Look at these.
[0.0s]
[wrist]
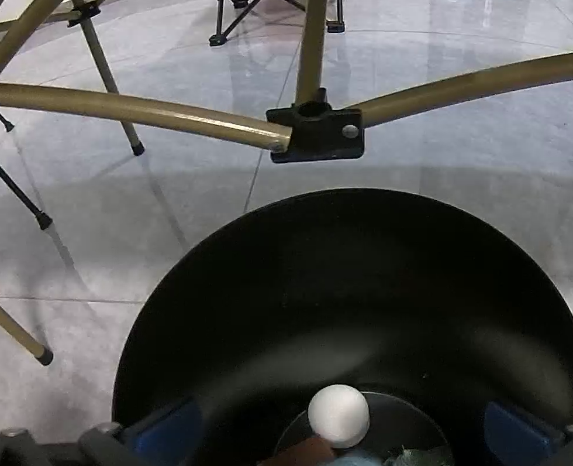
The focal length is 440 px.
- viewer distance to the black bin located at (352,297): 30 centimetres
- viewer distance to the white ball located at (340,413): 39 centimetres
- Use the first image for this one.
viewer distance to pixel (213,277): 24 centimetres
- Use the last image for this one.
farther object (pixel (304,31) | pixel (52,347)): pixel (52,347)
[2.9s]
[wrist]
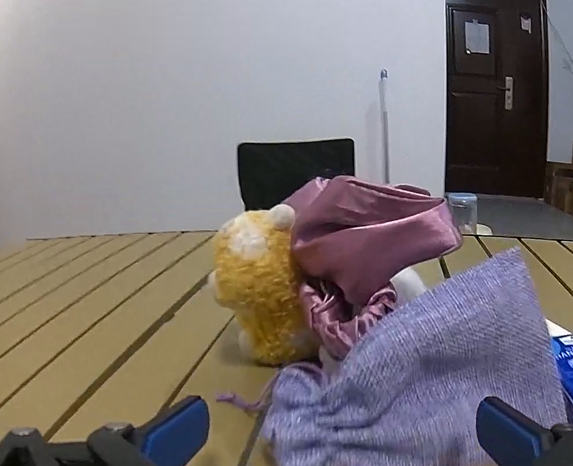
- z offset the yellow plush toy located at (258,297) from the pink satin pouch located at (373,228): 3 centimetres
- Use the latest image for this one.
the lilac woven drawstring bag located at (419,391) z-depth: 16 centimetres
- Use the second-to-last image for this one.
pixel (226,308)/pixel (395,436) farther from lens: pixel (395,436)
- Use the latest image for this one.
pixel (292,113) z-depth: 175 centimetres
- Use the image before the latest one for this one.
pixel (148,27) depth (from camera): 134 centimetres
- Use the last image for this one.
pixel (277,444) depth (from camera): 16 centimetres
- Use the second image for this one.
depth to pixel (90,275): 49 centimetres
